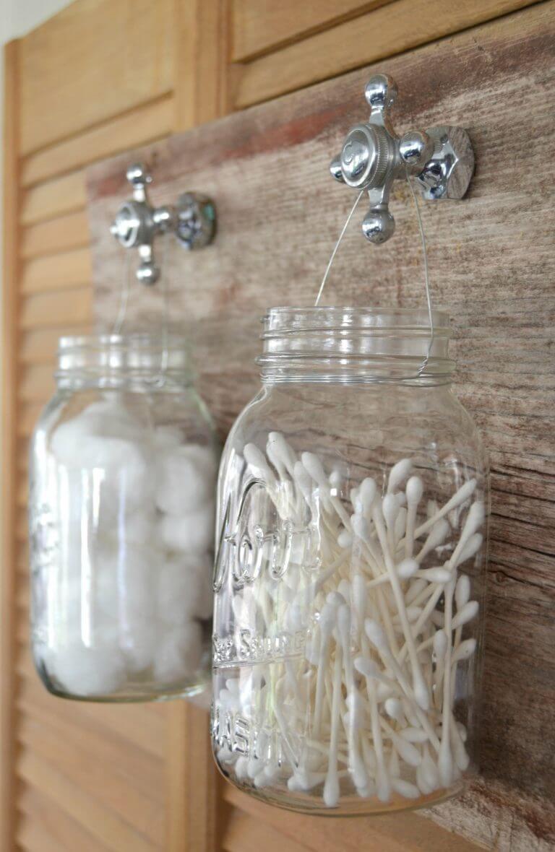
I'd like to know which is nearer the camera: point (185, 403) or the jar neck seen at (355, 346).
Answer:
The jar neck seen at (355, 346), by the look of it.
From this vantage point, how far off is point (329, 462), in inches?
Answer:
It's about 19.2 inches away.
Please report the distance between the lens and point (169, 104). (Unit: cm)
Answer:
It's roughly 71.5 centimeters from the lens.
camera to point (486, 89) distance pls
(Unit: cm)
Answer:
50.8 centimeters.
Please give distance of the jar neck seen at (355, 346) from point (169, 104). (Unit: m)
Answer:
My estimate is 0.277 meters.
